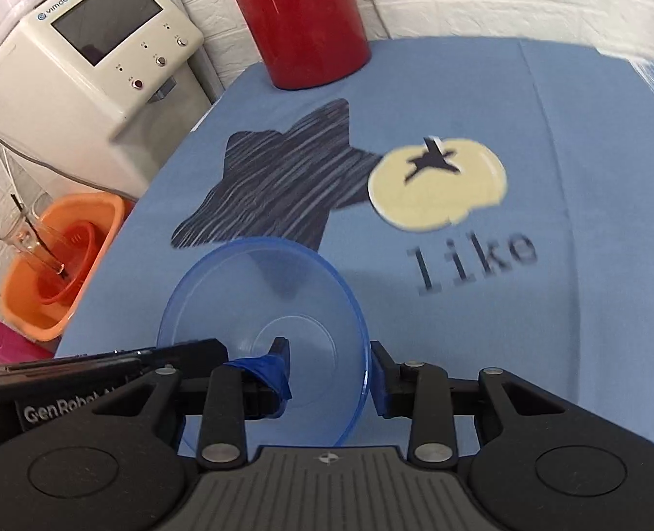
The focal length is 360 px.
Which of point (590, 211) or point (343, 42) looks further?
point (343, 42)

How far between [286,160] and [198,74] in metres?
0.392

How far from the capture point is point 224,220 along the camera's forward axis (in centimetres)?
30.8

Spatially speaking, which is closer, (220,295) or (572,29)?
(220,295)

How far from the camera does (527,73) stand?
0.312 meters

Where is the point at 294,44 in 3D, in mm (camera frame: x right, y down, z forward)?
(-38, -258, 367)

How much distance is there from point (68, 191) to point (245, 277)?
0.670m

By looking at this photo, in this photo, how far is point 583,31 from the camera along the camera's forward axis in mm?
309

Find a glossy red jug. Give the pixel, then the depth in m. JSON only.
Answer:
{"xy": [301, 16], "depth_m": 0.339}

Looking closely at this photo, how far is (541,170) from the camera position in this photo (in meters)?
0.239

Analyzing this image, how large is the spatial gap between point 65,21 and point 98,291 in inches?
14.00

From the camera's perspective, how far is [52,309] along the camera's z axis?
0.541 metres

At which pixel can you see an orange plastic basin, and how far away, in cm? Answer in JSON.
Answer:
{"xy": [24, 299], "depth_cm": 53.7}

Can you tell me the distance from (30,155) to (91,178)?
173 mm

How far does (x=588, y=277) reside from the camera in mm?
185

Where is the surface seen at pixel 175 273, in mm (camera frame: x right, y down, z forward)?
(-129, 7, 290)

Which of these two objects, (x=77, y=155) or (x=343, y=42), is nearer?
(x=343, y=42)

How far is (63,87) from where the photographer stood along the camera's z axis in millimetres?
335

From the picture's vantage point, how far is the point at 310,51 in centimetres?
37.2
